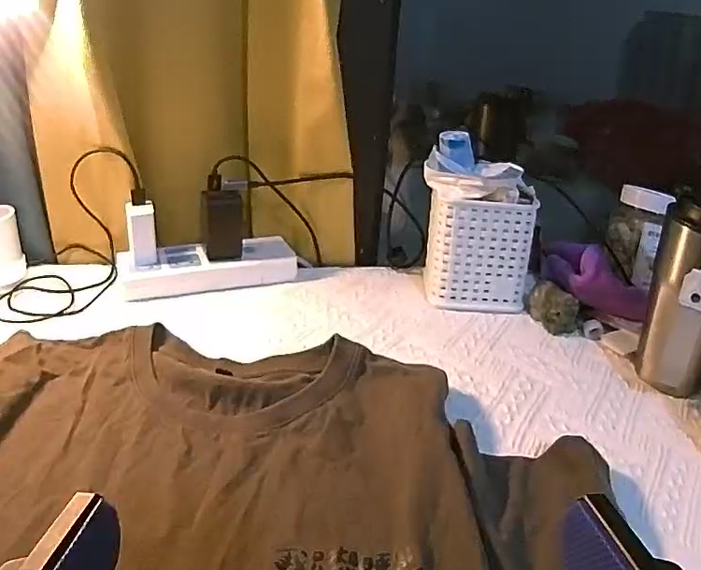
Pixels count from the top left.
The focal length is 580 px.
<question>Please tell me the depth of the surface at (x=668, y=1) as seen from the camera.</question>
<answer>0.666 m.</answer>
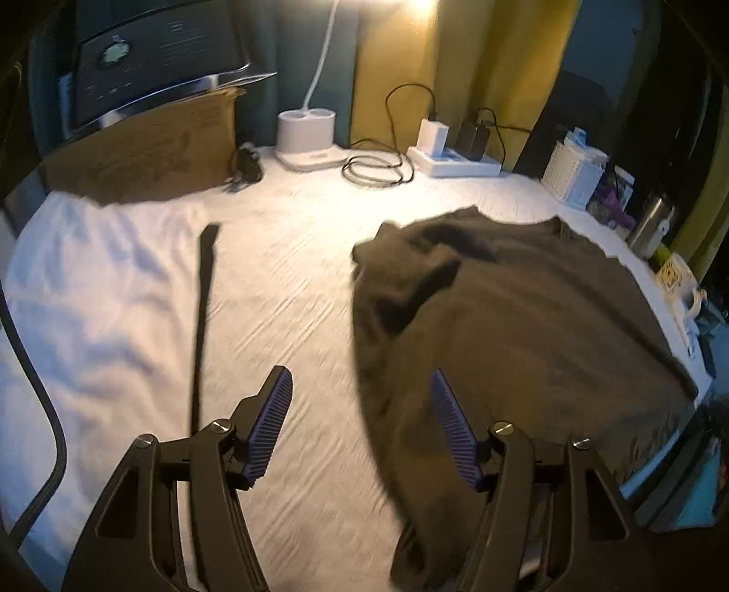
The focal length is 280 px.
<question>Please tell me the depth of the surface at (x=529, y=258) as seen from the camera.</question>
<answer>0.303 m.</answer>
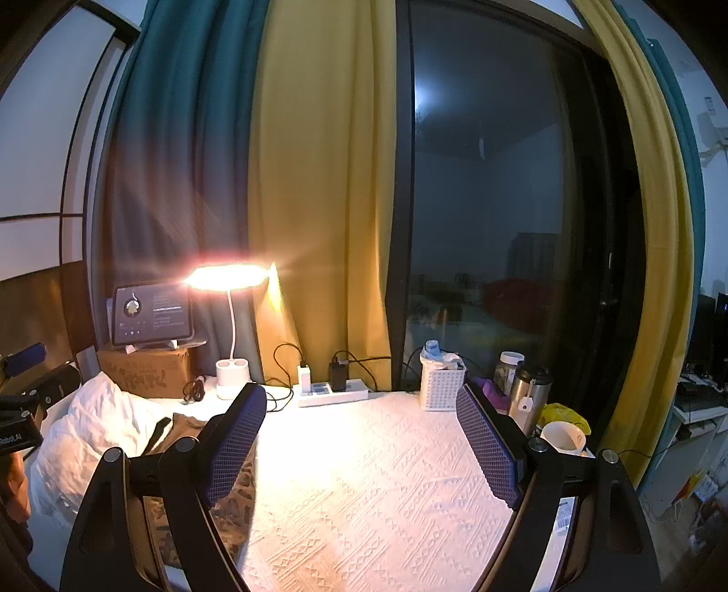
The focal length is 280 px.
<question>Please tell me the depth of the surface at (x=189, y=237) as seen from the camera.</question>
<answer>0.578 m.</answer>
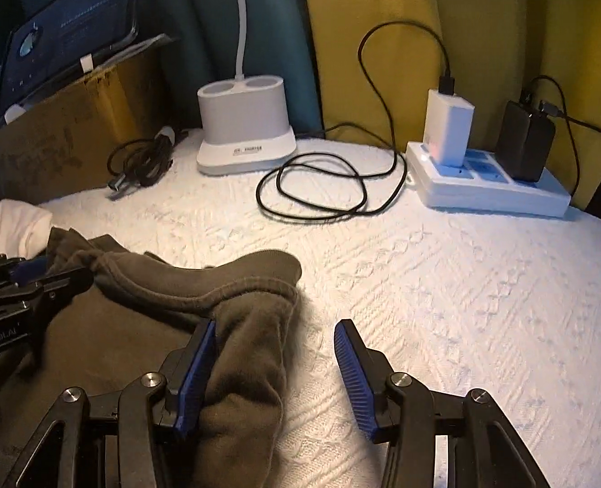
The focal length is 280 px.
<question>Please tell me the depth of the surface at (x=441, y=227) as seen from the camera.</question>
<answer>0.194 m.</answer>
